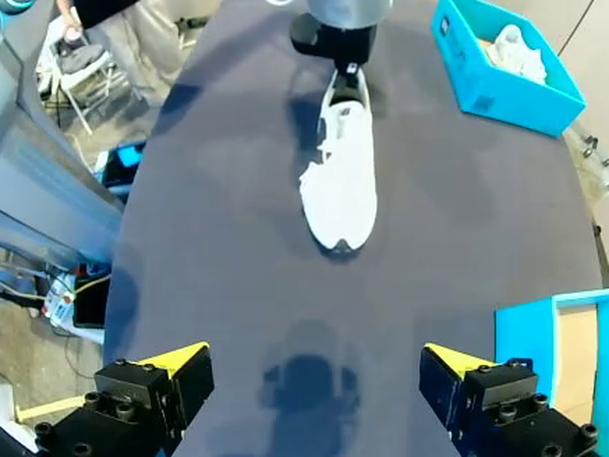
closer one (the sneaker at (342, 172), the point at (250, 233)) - the sneaker at (342, 172)
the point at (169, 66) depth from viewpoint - 1312 millimeters
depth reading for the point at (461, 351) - 369 millimeters
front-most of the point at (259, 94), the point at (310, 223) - the point at (310, 223)
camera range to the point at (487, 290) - 398 millimeters
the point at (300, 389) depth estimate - 364 millimeters
